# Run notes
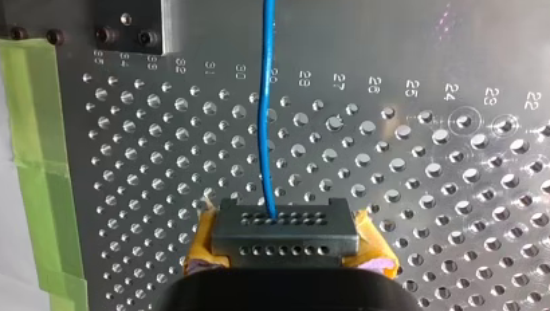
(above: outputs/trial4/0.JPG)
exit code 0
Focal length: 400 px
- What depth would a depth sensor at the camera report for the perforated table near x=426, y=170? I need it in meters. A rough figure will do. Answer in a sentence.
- The camera sees the perforated table near x=426, y=170 at a depth of 0.23 m.
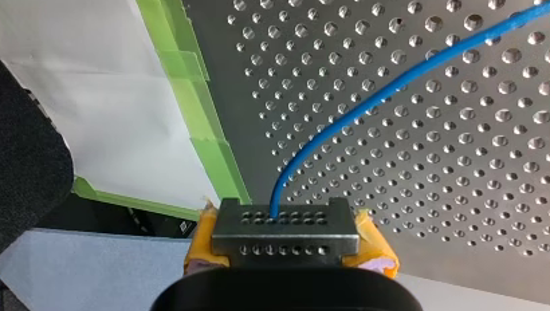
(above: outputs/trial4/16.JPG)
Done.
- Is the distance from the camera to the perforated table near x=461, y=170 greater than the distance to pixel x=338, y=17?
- yes
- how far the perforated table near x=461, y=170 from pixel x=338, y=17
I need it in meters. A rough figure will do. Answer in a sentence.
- In the real scene, the perforated table near x=461, y=170 and pixel x=338, y=17 are separated by 0.14 m, point to point.
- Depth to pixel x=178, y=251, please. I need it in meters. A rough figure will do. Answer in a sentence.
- The distance between the lens and pixel x=178, y=251 is 0.50 m.
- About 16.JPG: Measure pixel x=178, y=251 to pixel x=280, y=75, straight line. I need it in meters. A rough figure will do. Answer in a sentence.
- The distance separating pixel x=178, y=251 and pixel x=280, y=75 is roughly 0.30 m.
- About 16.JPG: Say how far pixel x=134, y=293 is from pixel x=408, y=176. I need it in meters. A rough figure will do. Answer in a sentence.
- A string stretched from pixel x=134, y=293 to pixel x=408, y=176 would measure 0.45 m.
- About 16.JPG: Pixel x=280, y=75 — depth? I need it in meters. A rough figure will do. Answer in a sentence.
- The estimated depth of pixel x=280, y=75 from the camera is 0.29 m.
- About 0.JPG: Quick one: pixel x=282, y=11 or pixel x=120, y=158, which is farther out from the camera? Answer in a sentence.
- Comparing how far pixel x=120, y=158 and pixel x=282, y=11 are from the camera, the farther is pixel x=120, y=158.
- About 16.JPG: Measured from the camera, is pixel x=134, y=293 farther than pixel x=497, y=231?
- yes
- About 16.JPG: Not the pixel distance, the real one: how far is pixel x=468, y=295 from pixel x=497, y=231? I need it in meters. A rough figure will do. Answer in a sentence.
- The vector from pixel x=468, y=295 to pixel x=497, y=231 has a length of 0.10 m.
